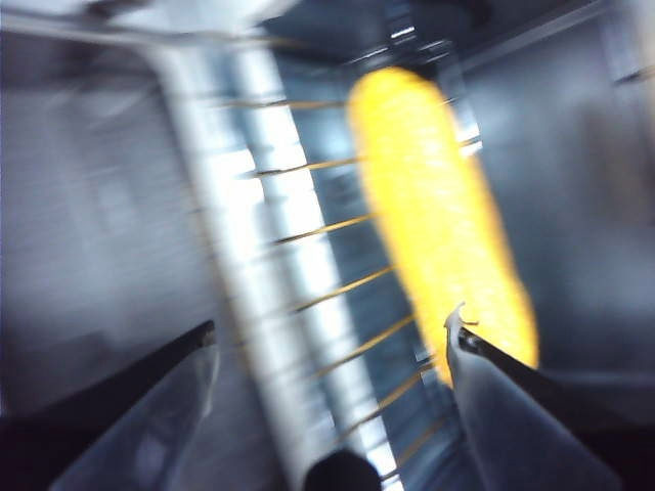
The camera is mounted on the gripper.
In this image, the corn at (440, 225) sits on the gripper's right.
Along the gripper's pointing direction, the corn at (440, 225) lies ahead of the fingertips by 0.07 m.
